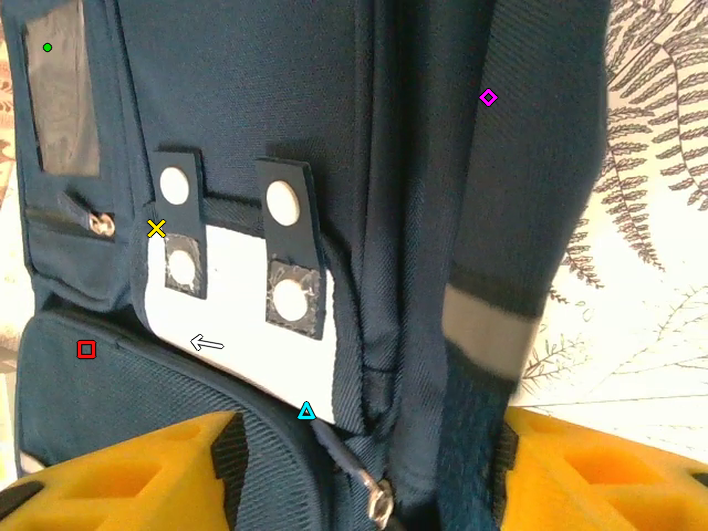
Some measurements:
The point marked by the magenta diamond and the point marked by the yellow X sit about 15 cm from each other.
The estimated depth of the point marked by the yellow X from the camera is 18 cm.
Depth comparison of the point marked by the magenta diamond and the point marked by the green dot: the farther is the point marked by the green dot.
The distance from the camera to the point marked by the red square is 22 cm.
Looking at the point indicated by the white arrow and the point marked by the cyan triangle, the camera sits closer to the point marked by the cyan triangle.
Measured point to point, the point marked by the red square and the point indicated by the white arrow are 8 cm apart.
